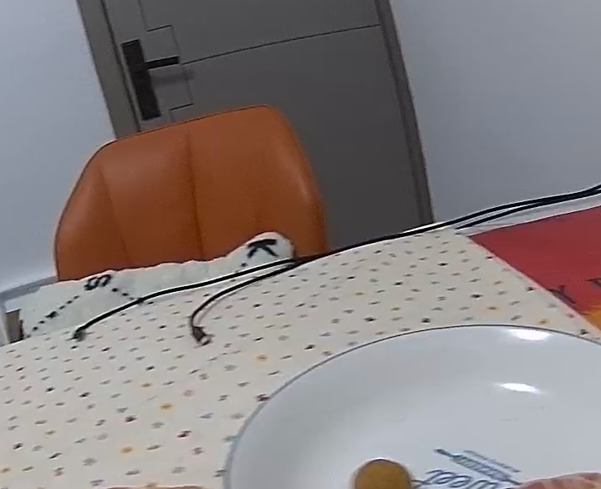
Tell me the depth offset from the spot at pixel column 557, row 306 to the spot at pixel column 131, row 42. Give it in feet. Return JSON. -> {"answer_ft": 4}
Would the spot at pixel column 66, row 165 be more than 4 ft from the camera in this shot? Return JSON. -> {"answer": true}
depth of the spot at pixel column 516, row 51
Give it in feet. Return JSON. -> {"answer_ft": 4}
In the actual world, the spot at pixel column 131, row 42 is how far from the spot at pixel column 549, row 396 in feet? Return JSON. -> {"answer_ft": 5}
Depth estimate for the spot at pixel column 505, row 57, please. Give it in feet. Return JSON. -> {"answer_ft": 4}
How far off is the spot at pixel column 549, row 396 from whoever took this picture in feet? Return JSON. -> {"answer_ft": 1}
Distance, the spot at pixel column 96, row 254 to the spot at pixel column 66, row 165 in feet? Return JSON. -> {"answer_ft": 3}
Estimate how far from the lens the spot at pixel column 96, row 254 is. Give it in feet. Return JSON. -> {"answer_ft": 3}
